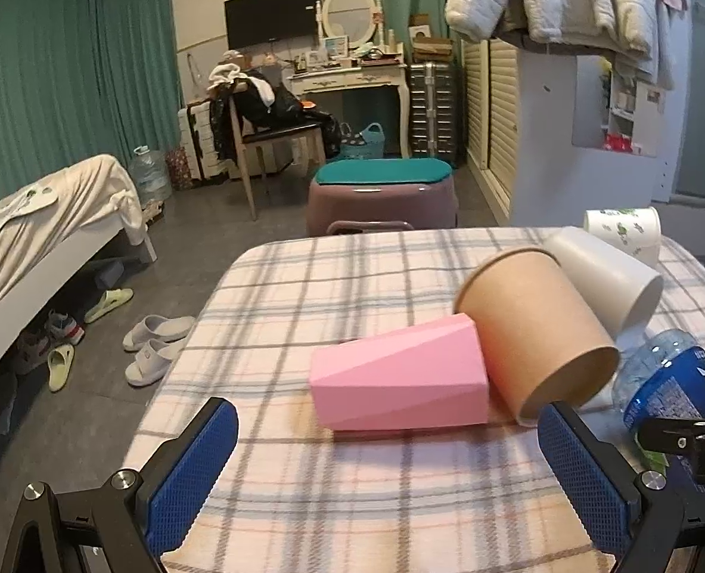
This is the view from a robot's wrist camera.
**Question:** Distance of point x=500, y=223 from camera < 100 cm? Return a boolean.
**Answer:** False

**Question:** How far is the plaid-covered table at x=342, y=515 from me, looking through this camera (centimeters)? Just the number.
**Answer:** 17.4

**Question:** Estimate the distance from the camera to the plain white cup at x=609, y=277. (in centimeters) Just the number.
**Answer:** 22.0

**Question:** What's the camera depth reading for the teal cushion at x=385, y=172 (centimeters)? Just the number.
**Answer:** 80.1

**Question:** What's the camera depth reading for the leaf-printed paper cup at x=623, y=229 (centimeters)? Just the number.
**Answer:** 29.6

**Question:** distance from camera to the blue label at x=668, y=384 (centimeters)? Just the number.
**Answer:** 13.6

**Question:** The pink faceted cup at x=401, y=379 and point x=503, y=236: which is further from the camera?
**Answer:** point x=503, y=236

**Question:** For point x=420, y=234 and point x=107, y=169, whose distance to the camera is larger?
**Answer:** point x=107, y=169

